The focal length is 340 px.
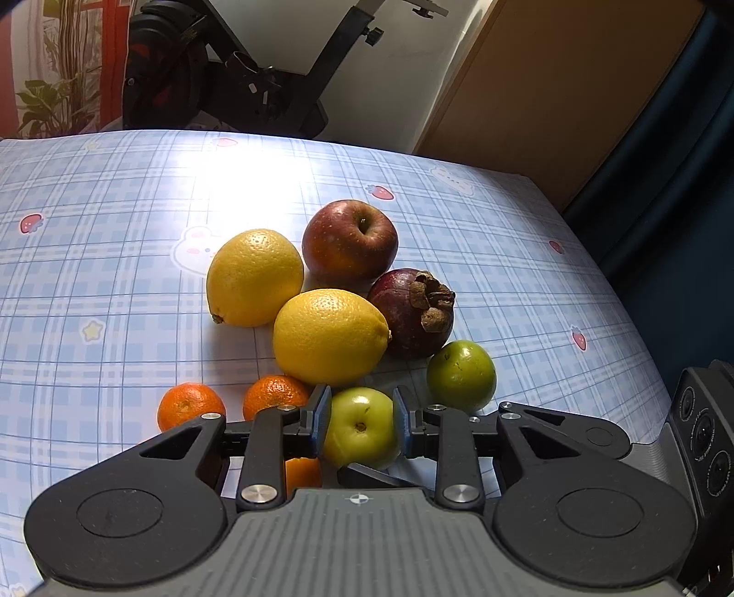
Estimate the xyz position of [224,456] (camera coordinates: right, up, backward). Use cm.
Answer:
(-3.9, -4.2, -8.8)

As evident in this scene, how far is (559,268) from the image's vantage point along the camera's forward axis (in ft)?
1.299

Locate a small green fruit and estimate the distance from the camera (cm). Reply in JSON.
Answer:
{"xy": [360, 441], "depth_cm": 16.0}

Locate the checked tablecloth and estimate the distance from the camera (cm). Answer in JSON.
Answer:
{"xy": [92, 275], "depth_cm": 19.2}

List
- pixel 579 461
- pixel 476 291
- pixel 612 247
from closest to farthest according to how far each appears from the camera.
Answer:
pixel 579 461
pixel 476 291
pixel 612 247

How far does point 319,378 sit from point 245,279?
0.066m

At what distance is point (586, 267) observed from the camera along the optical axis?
43.6 centimetres

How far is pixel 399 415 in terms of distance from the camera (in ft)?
0.405

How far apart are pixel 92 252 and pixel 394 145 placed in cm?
121.3

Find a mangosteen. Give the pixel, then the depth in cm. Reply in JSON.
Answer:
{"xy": [408, 312], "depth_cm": 20.3}

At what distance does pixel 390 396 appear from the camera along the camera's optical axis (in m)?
0.222

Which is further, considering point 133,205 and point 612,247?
point 612,247

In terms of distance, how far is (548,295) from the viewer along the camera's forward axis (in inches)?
13.85

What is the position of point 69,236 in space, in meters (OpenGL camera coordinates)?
(-0.235, 0.061, -0.198)

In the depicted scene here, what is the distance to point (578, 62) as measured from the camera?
0.360 meters

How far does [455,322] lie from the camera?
10.97 inches

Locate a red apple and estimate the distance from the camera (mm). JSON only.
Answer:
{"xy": [349, 241], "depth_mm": 215}

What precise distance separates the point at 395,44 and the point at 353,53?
5.64 inches

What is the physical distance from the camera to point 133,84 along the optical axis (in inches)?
28.25

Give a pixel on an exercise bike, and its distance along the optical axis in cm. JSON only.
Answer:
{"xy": [257, 82], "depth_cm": 61.1}

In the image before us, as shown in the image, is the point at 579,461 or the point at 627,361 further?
the point at 627,361

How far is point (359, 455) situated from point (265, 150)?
1.049 feet
